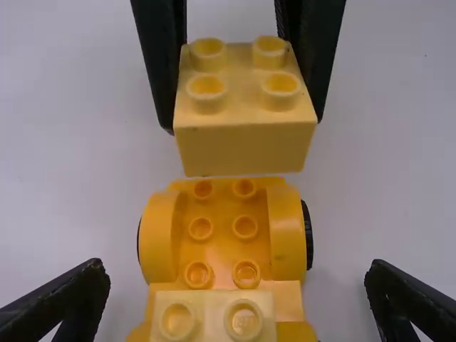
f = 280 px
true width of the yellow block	32 millimetres.
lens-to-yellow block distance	67 millimetres.
